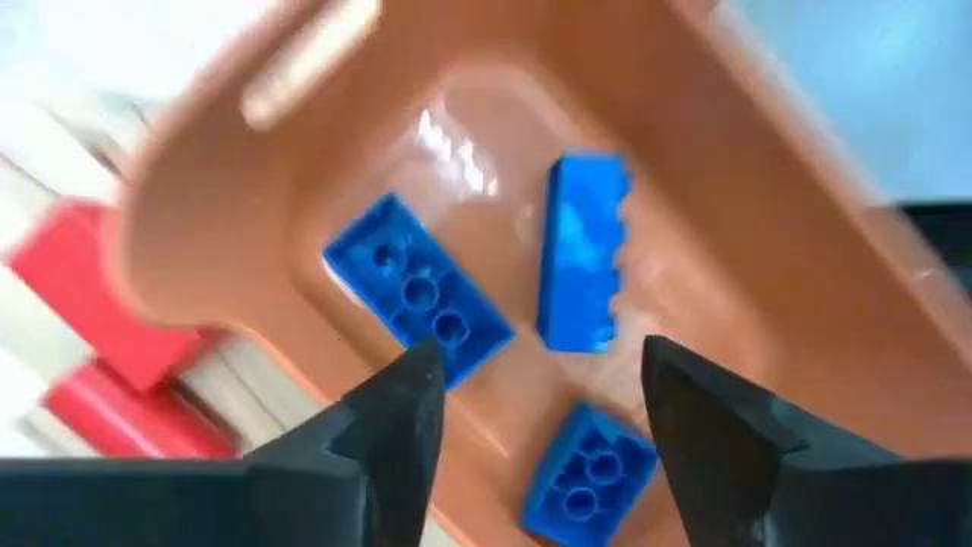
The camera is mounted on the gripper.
Q: As seen in the picture, which way should the gripper move horizontally to close the gap between itself and the red block seen at 55,263?
A: Left.
Q: which one's closer to the fingertips, the orange bin seen at 792,281 or the blue block seen at 386,257?
A: The blue block.
Q: Would the gripper's fingertips stop short of the red block seen at 55,263 on a forward move of 0.02 metres?
A: Yep.
